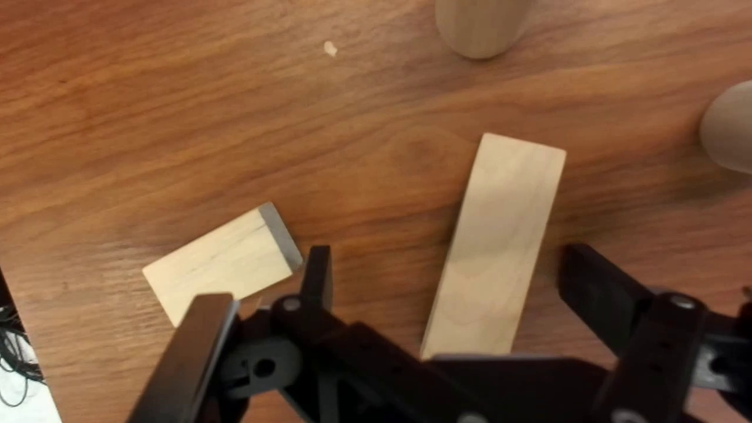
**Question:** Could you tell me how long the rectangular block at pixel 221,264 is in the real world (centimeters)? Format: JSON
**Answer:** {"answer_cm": 6.3}

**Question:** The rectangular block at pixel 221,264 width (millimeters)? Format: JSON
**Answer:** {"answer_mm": 30}

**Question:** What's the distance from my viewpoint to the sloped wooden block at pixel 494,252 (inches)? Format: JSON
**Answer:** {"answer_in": 6.4}

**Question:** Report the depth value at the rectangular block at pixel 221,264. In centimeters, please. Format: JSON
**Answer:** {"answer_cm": 17.5}

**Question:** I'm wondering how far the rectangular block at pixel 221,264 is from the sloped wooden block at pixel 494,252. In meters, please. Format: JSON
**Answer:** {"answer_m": 0.108}

